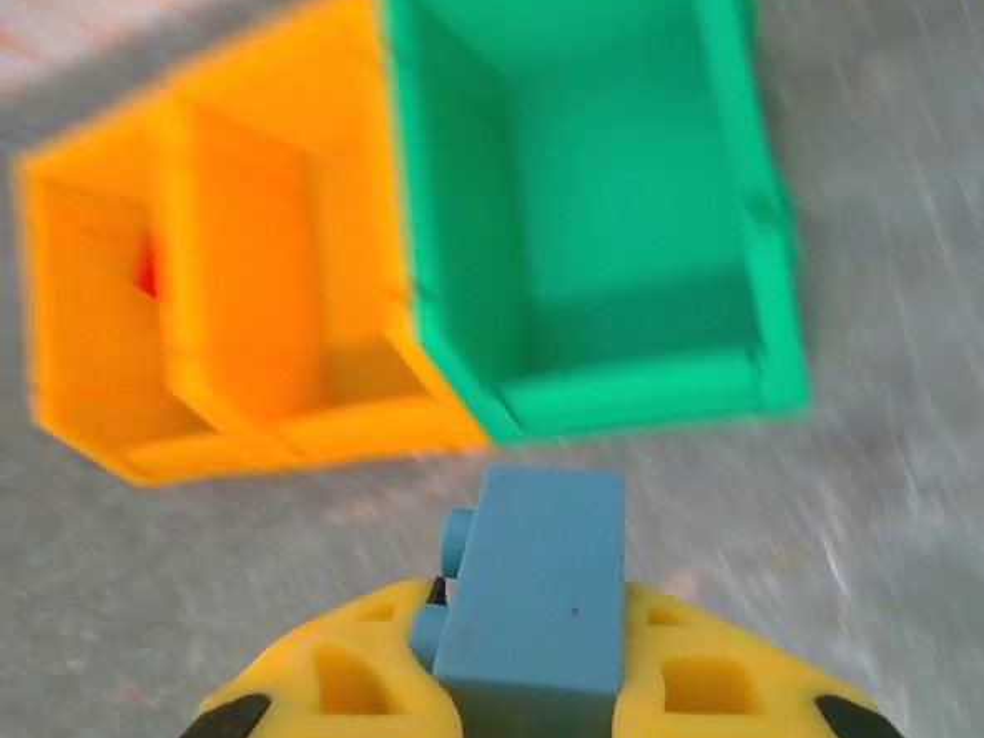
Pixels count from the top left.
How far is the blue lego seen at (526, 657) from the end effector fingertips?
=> 2.8 cm.
